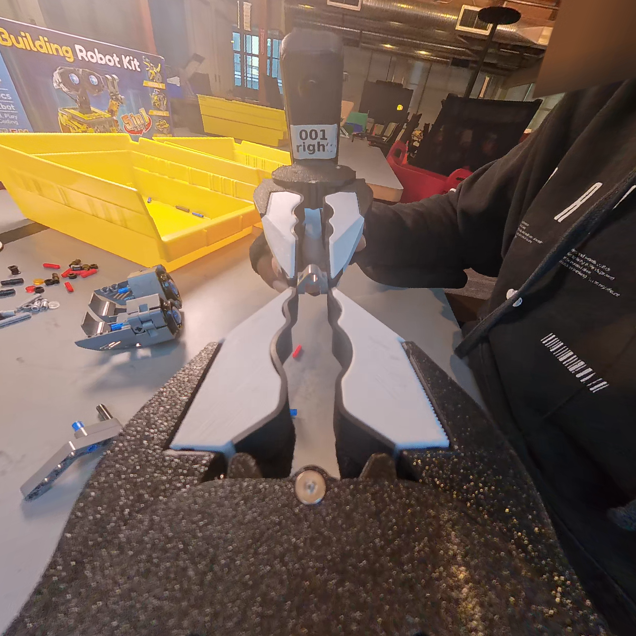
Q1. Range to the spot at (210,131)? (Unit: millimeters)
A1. 926 millimeters

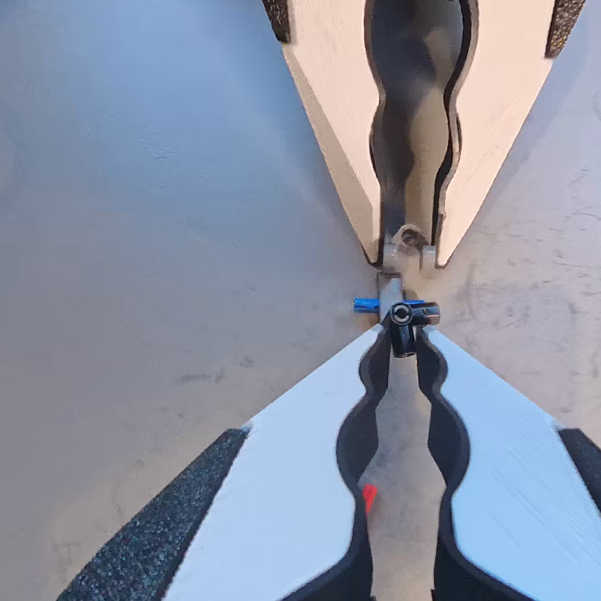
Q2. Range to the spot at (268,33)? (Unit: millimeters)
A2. 210 millimeters

